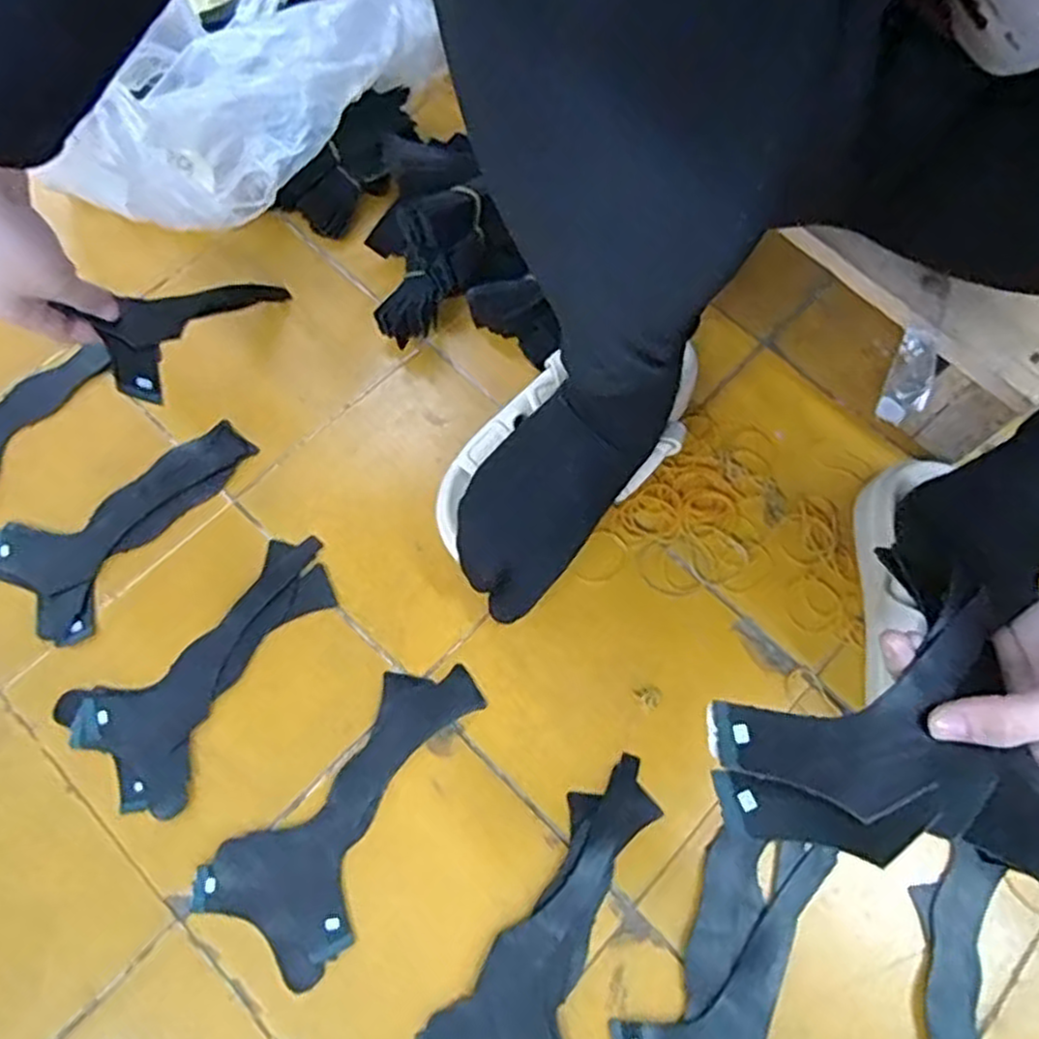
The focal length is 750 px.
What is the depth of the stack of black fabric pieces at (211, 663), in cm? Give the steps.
Opposite edges: (74, 748), (322, 564)
Real size ~ 21.5 cm
Size in the image = sqrt((322 - 74)**2 + (748 - 564)**2) = 309 px
Distance from the camera = focal length * real size / size in the image = 750 * 21.5 / 309 = 52.2 cm
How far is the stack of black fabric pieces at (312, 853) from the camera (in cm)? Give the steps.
Opposite edges: (472, 678), (254, 928)
Real size ~ 21.9 cm
Size in the image = sqrt((472 - 254)**2 + (928 - 678)**2) = 332 px
Distance from the camera = focal length * real size / size in the image = 750 * 21.9 / 332 = 49.5 cm
